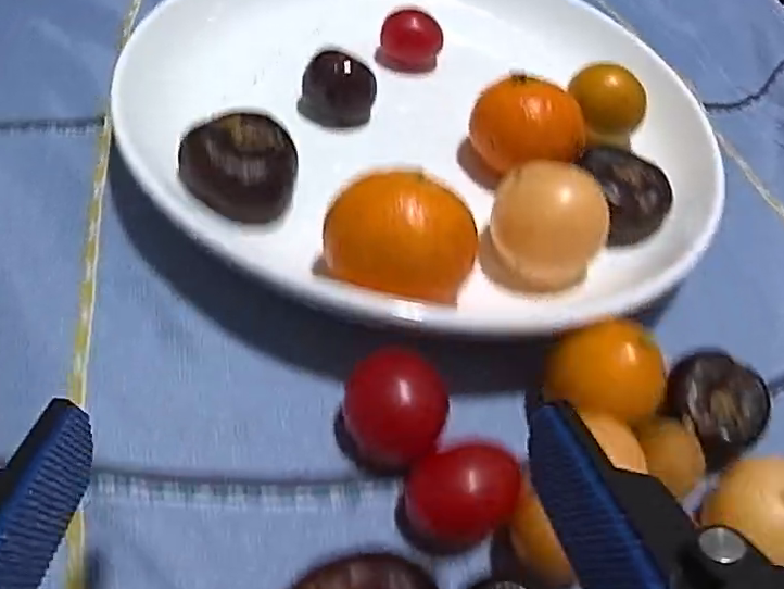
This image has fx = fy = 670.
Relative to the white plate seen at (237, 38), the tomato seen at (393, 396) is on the right in the image.
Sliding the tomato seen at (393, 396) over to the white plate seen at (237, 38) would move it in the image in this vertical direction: up.
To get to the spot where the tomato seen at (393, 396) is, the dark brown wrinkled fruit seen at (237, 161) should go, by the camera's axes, 47 mm right, 69 mm down and 57 mm back.
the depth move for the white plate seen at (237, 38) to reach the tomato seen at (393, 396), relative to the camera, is closer
